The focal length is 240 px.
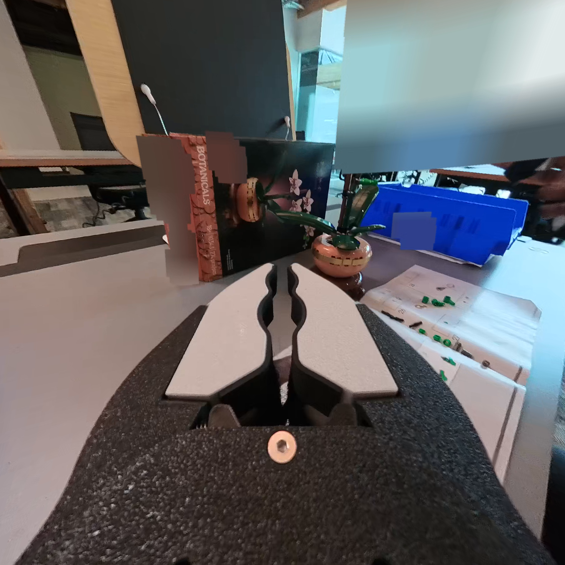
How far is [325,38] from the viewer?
4.28 m

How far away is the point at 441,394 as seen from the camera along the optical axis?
0.206 ft

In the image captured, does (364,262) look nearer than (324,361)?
No

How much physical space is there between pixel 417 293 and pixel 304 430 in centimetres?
36.1

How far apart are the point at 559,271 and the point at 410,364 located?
2.017 ft

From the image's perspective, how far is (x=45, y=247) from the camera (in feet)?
1.43

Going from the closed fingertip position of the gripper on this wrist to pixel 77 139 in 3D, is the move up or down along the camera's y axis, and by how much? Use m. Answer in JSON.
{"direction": "up", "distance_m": 2.321}

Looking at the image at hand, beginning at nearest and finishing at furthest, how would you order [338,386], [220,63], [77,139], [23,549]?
[338,386]
[23,549]
[220,63]
[77,139]

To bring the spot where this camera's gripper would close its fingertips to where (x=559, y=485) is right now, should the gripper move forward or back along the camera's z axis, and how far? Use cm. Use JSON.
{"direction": "forward", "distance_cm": 8.3}

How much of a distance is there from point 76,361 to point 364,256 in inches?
12.98

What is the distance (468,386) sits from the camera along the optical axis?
0.22m

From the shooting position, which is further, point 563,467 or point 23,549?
point 563,467

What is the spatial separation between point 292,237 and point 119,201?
1.91 metres

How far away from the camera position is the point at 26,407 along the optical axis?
0.607 ft

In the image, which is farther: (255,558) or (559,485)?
(559,485)

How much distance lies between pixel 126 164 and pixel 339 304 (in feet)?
5.74

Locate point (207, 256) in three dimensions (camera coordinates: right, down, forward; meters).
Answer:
(-0.107, -0.037, 0.338)

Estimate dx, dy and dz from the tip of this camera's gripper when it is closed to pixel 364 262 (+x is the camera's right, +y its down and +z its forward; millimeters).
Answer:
(108, -18, 167)

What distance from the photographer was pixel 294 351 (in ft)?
0.25

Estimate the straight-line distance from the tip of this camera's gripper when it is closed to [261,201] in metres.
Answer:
0.24

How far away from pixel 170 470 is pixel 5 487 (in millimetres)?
194

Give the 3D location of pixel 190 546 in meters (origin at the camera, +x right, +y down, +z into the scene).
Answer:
(-0.015, 0.043, 0.038)

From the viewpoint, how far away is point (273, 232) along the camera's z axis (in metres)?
0.40

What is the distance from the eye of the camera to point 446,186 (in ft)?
5.74

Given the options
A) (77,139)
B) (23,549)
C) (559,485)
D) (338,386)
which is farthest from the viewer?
(77,139)

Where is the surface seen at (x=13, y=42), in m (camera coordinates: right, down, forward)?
(-3.569, -3.193, 3.150)

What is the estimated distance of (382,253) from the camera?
482 millimetres
